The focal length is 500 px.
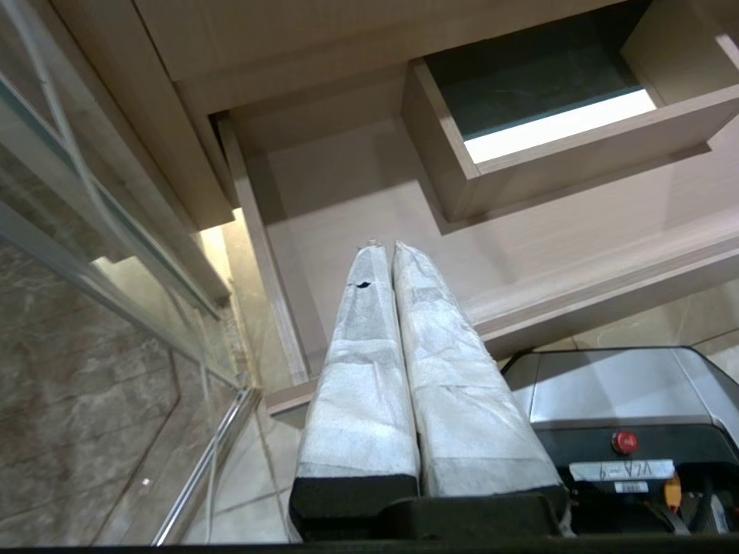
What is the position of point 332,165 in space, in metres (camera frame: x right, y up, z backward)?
(-0.056, 0.163, -0.739)

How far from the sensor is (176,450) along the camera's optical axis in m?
0.803

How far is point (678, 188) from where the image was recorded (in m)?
0.745

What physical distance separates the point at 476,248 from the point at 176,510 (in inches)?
23.96

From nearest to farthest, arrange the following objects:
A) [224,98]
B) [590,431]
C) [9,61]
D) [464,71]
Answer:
[9,61], [224,98], [590,431], [464,71]

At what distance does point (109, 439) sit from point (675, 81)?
1.052 metres

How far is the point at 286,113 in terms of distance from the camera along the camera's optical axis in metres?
0.669

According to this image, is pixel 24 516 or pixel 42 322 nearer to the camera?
pixel 24 516

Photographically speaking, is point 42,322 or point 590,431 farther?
point 42,322

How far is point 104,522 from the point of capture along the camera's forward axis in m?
0.758

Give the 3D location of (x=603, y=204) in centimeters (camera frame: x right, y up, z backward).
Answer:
(33.3, 10.3, -73.2)

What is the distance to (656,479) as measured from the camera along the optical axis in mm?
609

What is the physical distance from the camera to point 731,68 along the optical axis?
0.676 metres

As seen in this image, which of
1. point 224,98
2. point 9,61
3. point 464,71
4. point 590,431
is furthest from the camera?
point 464,71

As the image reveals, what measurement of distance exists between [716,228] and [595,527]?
0.441 meters

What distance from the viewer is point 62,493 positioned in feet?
2.523

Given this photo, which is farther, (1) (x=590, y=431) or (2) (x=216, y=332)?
(2) (x=216, y=332)

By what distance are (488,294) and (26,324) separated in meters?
0.817

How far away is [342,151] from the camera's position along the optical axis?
74.9 centimetres

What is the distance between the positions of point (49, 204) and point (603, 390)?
64.0 cm

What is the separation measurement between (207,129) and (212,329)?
35.4 centimetres

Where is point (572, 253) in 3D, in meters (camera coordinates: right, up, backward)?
(0.277, 0.031, -0.701)

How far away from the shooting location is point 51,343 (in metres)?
0.869
